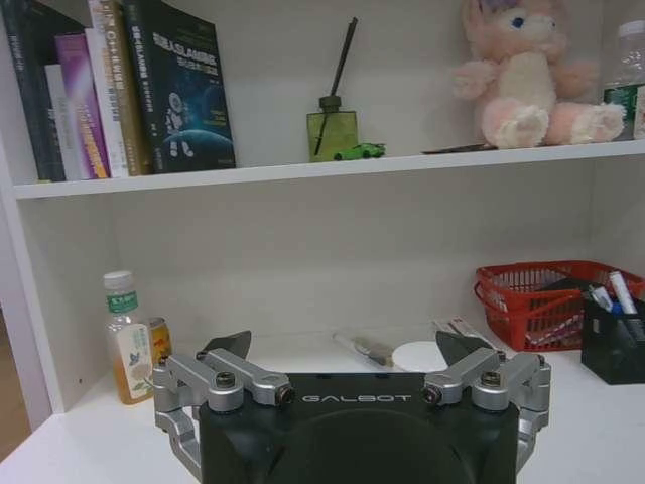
Question: Estimate the real-world distance between point (207, 56) and point (178, 72). Measure in inches.
Answer: roughly 3.5 in

Question: Estimate the real-world distance between point (127, 215) and point (345, 35). Measure in inches.
Answer: roughly 21.0 in

Question: Estimate the real-world distance between point (499, 106) and point (441, 56). Measure in inches.
Answer: roughly 7.8 in

Question: Who's closer to the camera, point (127, 215) or point (499, 106)?
Answer: Point (499, 106) is the nearer one.

